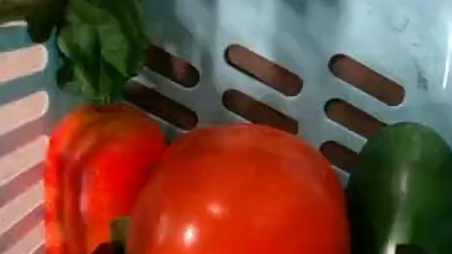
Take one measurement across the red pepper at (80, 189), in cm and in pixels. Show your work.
Actual size ≈ 6.0 cm
Opposite edges: (46, 253), (128, 104)
Size in pixels = √((128 - 46)² + (253 - 104)²) = 170 px
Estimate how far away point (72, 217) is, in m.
0.156
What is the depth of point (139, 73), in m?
0.188
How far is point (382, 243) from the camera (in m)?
0.163
